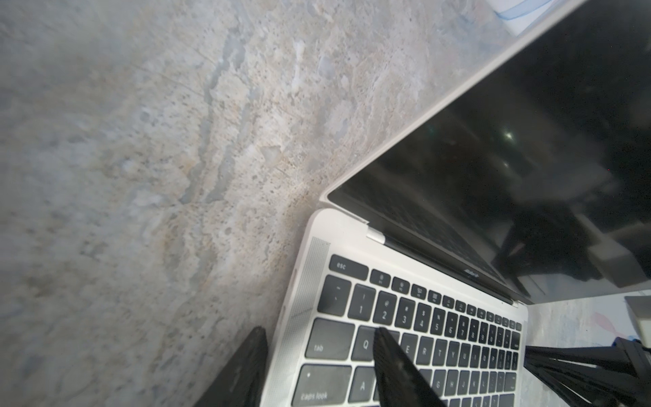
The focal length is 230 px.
To be in line with the laptop at (x=493, y=214), the fingertips should slide 8.3 centimeters to the right.
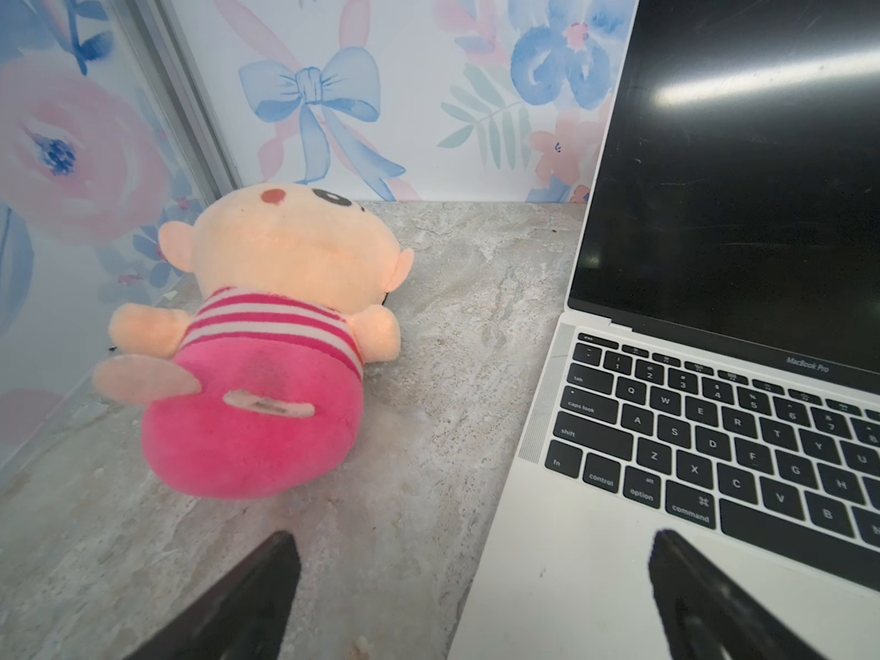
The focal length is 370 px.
To be in line with the laptop at (x=772, y=402), the fingertips should slide 17.0 centimeters to the right.
